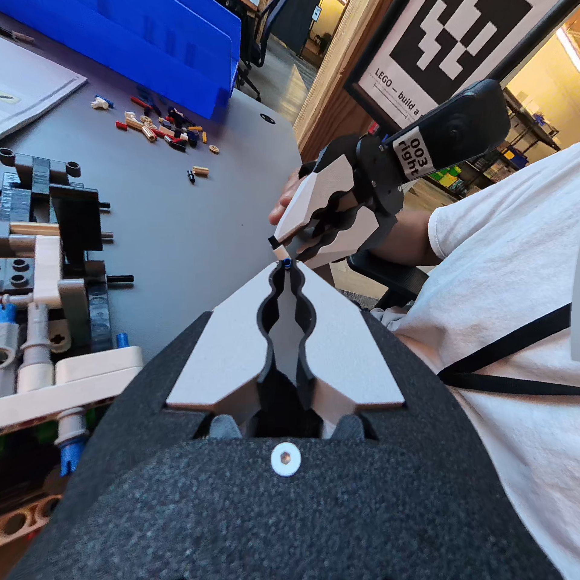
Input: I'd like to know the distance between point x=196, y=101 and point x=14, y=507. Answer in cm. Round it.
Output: 44 centimeters
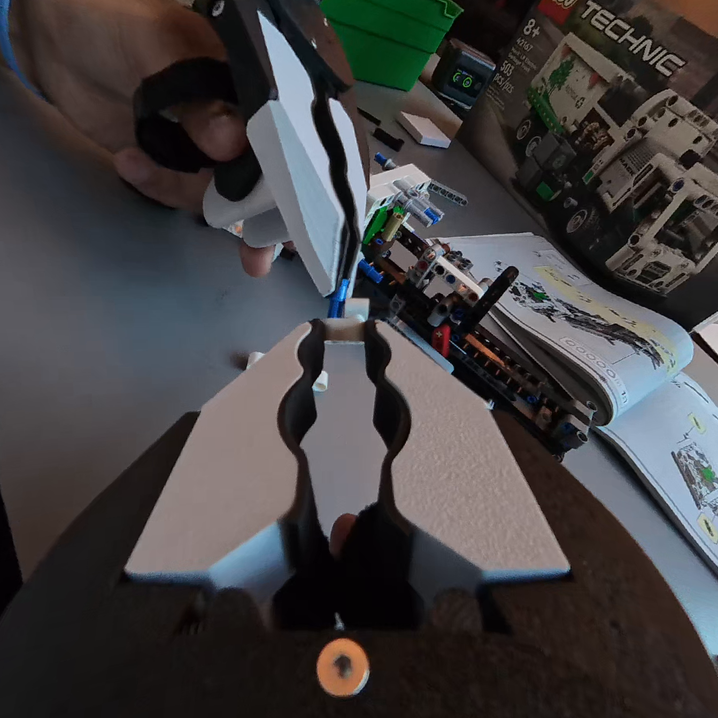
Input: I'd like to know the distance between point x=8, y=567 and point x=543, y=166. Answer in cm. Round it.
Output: 57 centimeters
